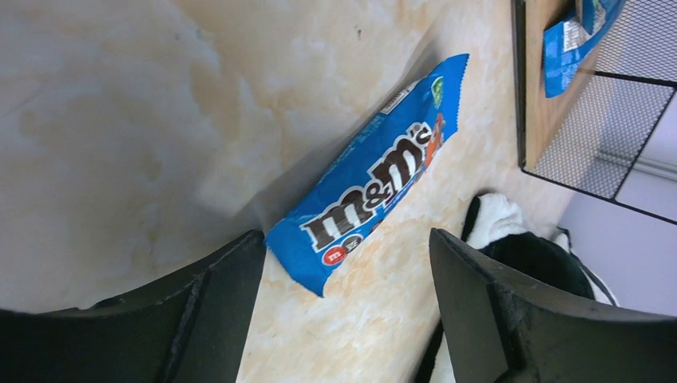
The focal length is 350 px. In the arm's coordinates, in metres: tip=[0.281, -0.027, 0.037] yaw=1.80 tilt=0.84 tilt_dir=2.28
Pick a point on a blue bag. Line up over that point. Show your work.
Blue bag: at (370, 177)
Where the gripper would land: (324, 224)
Gap right in the picture ≈ 0.024 m
Gap up in the picture ≈ 0.017 m
Picture right, in the arm's axes = (cos(yaw), sin(yaw)) = (cos(1.80), sin(1.80)) = (-0.227, 0.974)
Picture up, in the arm's axes = (-sin(yaw), cos(yaw)) = (-0.974, -0.227)
Move = gap right · picture right + gap up · picture up = 0.024 · (-0.227, 0.974) + 0.017 · (-0.974, -0.227) = (-0.022, 0.020) m
Goal = tip + move = (0.281, -0.027) + (-0.022, 0.020) = (0.259, -0.007) m
Length of the move = √((-0.022)² + 0.020²) = 0.030 m
Lined up before the move (within 0.02 m)? 0.030 ≥ 0.02, so no
